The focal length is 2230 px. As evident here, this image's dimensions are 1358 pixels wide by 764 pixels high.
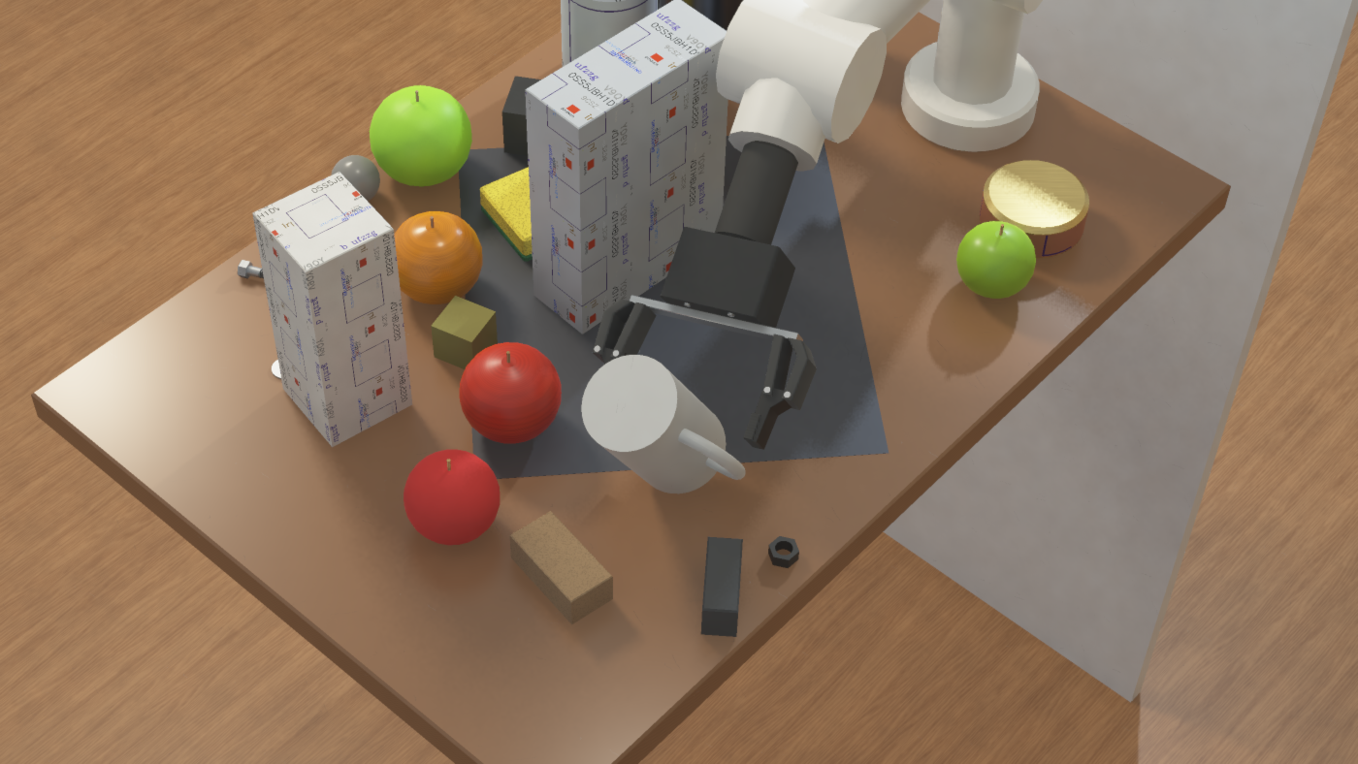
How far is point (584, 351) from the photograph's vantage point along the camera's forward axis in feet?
5.629

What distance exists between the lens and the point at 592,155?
1596 millimetres

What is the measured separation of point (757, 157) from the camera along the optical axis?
1.585m

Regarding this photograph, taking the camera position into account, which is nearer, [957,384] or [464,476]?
[464,476]

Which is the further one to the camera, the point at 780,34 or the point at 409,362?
the point at 409,362

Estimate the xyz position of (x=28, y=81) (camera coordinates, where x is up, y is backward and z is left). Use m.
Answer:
(0.437, -3.253, 0.948)

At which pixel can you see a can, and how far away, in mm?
(1038, 204), 1782 mm

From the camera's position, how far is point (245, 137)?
3.185 metres

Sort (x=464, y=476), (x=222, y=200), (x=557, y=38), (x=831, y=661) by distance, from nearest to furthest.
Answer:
(x=464, y=476), (x=557, y=38), (x=831, y=661), (x=222, y=200)

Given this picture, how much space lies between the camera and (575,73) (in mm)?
1603

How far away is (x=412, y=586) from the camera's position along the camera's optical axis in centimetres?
156.8

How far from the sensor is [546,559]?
1.550m

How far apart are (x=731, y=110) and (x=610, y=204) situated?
0.287 meters

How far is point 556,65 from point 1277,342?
1.387 metres

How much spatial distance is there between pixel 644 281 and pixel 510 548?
277mm

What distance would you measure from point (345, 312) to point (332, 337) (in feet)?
0.072

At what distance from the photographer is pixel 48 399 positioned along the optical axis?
1673 mm

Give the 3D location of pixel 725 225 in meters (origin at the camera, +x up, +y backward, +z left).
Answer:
(0.111, -1.579, -0.033)

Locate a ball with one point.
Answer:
(360, 175)
